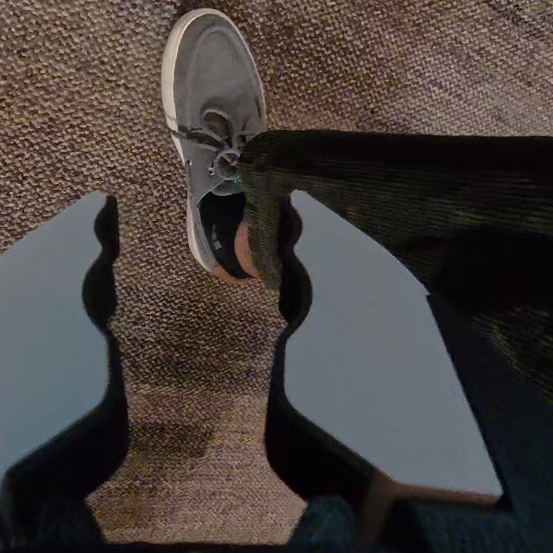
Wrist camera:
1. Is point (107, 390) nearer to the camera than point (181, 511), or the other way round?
Point (107, 390).
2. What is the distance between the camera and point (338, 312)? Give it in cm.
9.2 cm.
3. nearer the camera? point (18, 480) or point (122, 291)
Point (18, 480).
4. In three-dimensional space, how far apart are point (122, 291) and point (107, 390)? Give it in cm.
55.4 cm.
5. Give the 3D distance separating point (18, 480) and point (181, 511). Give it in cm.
83.9 cm.
